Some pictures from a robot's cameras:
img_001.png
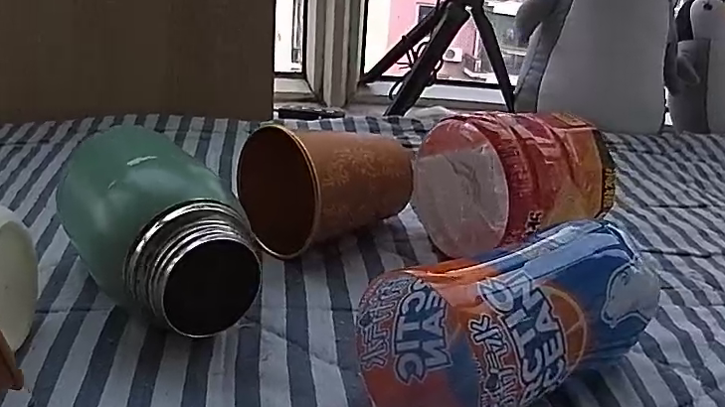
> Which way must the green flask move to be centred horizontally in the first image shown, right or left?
Right
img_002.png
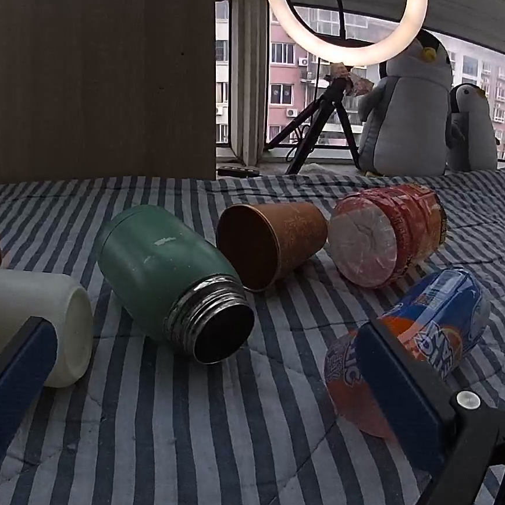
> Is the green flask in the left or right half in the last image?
Left
